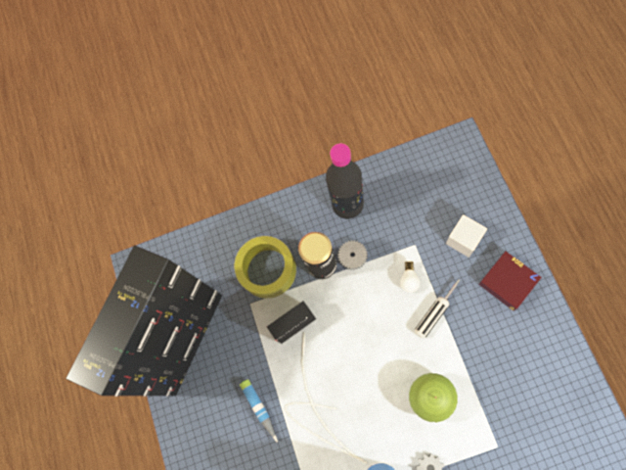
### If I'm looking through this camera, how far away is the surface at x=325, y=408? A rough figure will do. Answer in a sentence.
From the viewpoint of this photo, the surface at x=325, y=408 is 96 centimeters away.

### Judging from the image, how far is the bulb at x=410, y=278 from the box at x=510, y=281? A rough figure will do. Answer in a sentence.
The direct distance between the bulb at x=410, y=278 and the box at x=510, y=281 works out to 17 centimeters.

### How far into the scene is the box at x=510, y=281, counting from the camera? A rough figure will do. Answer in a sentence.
The camera sees the box at x=510, y=281 at a depth of 95 centimeters.

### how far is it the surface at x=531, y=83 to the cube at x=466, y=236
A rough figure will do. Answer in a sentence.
The surface at x=531, y=83 and the cube at x=466, y=236 are 128 centimeters apart.

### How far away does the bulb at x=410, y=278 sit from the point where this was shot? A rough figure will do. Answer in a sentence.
The distance between the camera and the bulb at x=410, y=278 comes out to 97 centimeters.

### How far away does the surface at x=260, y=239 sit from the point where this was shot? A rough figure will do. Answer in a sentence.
In camera coordinates, the surface at x=260, y=239 has a depth of 100 centimeters.

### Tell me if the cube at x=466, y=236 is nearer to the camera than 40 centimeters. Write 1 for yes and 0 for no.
0

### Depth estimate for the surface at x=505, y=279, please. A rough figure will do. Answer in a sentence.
The surface at x=505, y=279 sits 96 centimeters from the camera.

